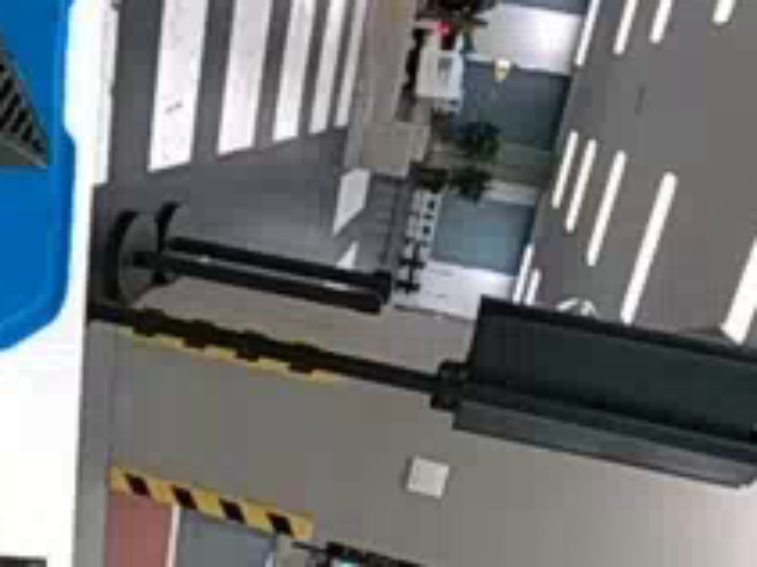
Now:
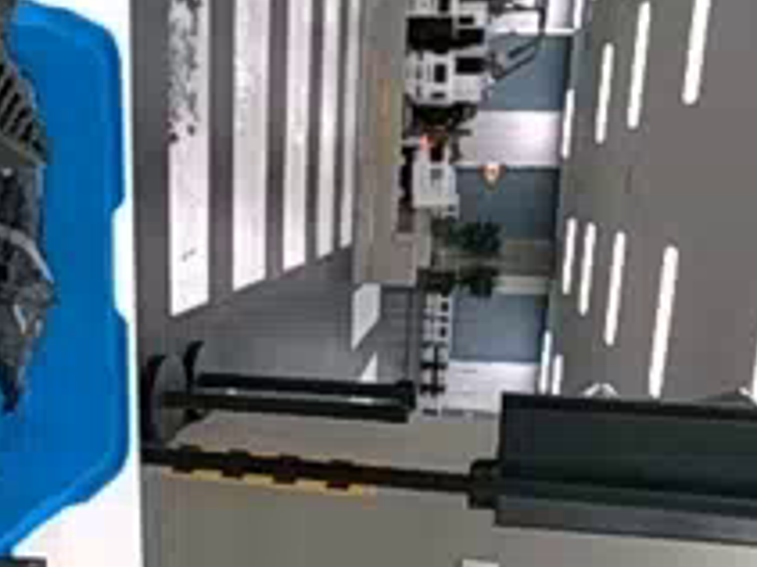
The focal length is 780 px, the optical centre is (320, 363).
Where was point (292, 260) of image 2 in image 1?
[283, 132]
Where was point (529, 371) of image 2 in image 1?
[505, 281]
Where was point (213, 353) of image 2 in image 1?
[189, 217]
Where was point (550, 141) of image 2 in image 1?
[567, 46]
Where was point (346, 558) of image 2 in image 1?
[299, 441]
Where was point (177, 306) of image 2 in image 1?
[156, 163]
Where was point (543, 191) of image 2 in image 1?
[550, 99]
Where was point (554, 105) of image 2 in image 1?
[577, 7]
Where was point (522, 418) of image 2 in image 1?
[497, 324]
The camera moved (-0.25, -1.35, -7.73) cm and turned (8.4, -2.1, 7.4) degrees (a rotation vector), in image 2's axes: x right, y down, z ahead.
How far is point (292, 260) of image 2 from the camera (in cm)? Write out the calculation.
Match in image 1: (283, 132)
Lens distortion: small
With the camera's turn undone = (283, 132) rotated by (-8.4, 2.1, -7.4) degrees = (291, 257)
Disparity in y = 257 - 260 = -3 px, too small to triangulate
Estimated depth ~ 461.8 cm
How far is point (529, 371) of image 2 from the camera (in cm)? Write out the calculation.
Match in image 1: (505, 281)
Lens distortion: small
With the camera's turn undone = (505, 281) rotated by (-8.4, 2.1, -7.4) degrees = (529, 370)
Disparity in y = 370 - 371 = -1 px, too small to triangulate
Estimated depth ~ 1070.0 cm
